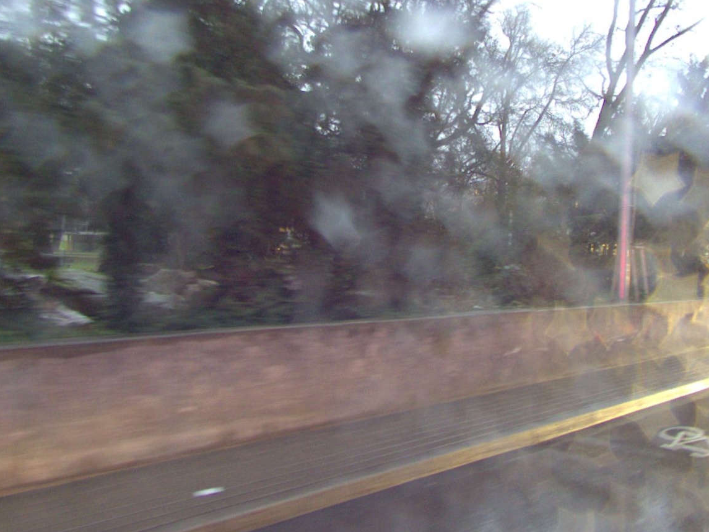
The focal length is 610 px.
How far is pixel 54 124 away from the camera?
573 cm

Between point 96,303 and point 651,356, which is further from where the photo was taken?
point 651,356

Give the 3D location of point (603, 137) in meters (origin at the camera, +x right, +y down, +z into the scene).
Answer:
(7.11, -3.53, 17.41)

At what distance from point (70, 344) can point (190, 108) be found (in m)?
2.77

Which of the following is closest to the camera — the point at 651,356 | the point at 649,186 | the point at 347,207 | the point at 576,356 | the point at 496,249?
the point at 347,207

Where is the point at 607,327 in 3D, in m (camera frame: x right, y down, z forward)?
(3.27, 0.76, 7.86)

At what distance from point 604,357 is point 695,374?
43.8 inches

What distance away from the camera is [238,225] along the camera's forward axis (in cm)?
628

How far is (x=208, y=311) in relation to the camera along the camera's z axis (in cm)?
608

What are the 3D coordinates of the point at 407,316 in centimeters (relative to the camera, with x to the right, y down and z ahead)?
(68, 62, 782)

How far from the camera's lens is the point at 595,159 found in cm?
1705

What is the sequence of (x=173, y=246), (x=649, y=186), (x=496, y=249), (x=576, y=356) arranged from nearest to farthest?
1. (x=173, y=246)
2. (x=576, y=356)
3. (x=496, y=249)
4. (x=649, y=186)

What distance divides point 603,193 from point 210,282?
528 inches

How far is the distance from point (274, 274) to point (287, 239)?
1.26ft

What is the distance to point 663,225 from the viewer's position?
16293 mm

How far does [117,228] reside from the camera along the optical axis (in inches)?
309

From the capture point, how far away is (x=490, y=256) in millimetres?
14028

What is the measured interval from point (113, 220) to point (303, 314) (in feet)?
9.56

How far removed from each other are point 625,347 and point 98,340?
6577 mm

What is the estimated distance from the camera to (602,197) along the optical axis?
1717cm

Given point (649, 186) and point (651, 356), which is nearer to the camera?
point (651, 356)

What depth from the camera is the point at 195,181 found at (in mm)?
5937

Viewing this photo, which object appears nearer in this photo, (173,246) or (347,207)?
(173,246)
